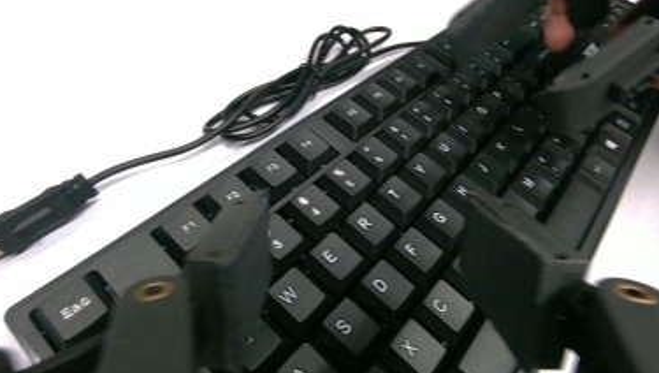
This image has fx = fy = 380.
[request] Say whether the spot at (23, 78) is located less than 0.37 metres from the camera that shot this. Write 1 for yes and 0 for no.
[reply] 1
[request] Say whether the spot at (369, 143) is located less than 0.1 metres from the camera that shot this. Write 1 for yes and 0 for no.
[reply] 0
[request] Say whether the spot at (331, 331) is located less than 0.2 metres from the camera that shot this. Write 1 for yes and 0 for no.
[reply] 1
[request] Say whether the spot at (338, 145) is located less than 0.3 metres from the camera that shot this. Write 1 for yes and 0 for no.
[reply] 1
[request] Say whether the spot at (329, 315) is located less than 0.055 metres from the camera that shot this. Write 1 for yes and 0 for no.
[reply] 0
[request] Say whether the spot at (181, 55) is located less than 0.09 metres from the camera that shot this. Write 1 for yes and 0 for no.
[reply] 0
